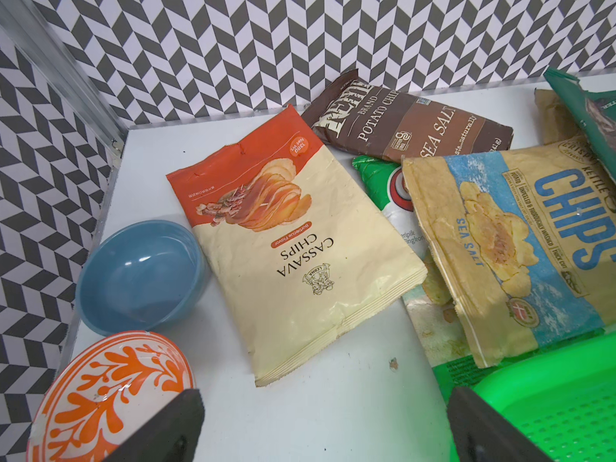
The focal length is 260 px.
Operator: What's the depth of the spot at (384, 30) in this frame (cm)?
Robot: Close to 37.7 cm.
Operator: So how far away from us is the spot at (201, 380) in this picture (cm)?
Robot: 24.5 cm, roughly.
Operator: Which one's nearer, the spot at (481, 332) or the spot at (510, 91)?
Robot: the spot at (481, 332)
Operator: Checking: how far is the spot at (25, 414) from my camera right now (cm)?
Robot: It's roughly 24.9 cm from the lens.
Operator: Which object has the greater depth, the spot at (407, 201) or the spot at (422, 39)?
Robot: My answer is the spot at (422, 39).
